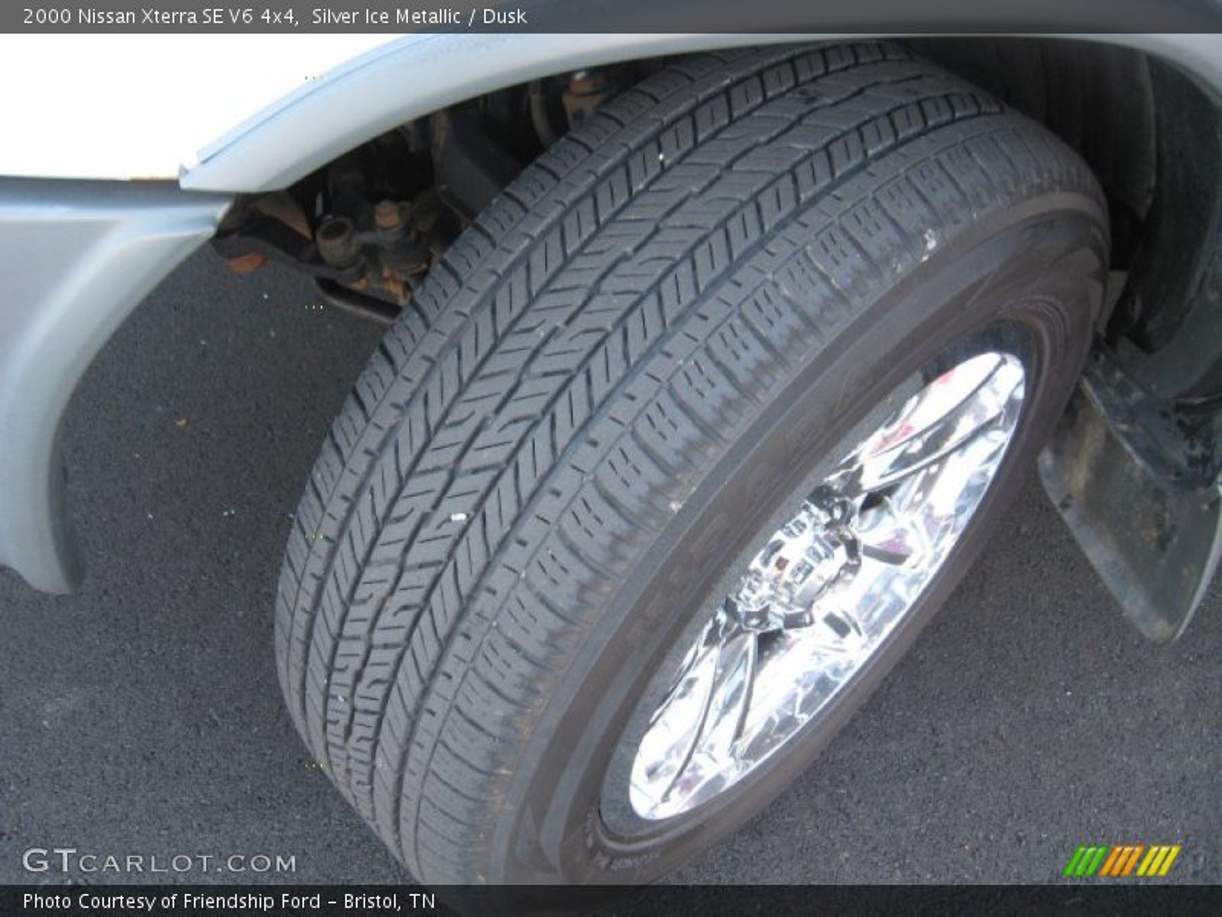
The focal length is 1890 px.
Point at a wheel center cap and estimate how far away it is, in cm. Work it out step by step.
Pixel: (799, 566)
Opposite edges: (746, 628), (850, 503)
Apparent span = √((850 - 746)² + (628 - 503)²) = 163 px
Actual span ≈ 13.7 cm
Depth = focal length · actual span / apparent span = 1890 · 13.7 / 163 = 158.9 cm
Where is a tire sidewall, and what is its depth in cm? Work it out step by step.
Pixel: (749, 488)
Opposite edges: (504, 879), (1079, 200)
Apparent span = √((1079 - 504)² + (879 - 200)²) = 890 px
Actual span ≈ 63.9 cm
Depth = focal length · actual span / apparent span = 1890 · 63.9 / 890 = 135.7 cm
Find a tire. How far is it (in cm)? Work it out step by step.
Pixel: (648, 434)
Opposite edges: (342, 789), (953, 80)
Apparent span = √((953 - 342)² + (789 - 80)²) = 936 px
Actual span ≈ 65.7 cm
Depth = focal length · actual span / apparent span = 1890 · 65.7 / 936 = 132.7 cm
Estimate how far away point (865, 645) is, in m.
1.709
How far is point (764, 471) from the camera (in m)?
1.309
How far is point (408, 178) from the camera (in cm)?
156.7
